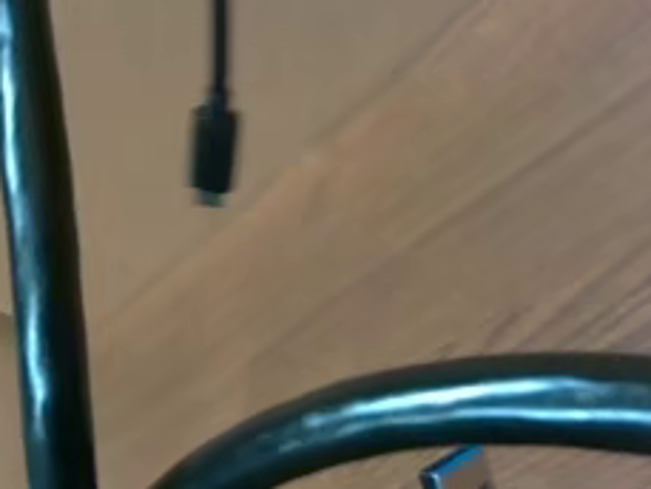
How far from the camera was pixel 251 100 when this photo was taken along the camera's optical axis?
0.77 metres

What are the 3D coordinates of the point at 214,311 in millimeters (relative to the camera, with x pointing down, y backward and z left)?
(61, -845, 103)

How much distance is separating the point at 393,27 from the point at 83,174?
31.1 cm

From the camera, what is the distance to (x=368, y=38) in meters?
0.72

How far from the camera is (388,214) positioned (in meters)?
0.69

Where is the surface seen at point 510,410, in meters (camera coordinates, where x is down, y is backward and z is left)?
(0.011, -0.066, -0.012)

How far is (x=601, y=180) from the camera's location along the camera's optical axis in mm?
550

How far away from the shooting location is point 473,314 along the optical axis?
1.932 feet

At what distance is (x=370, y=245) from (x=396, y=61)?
0.502ft

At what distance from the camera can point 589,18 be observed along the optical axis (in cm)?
60.0

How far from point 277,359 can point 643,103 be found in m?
0.33

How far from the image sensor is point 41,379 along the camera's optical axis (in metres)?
0.08

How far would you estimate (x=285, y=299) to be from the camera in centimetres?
76.1

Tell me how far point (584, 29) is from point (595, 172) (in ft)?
0.33

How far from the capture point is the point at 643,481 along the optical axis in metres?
0.47

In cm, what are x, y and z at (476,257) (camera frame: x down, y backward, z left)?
(0.7, -60.6, -8.8)

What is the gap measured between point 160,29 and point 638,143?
351 mm

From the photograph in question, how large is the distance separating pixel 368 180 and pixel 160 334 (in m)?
0.30
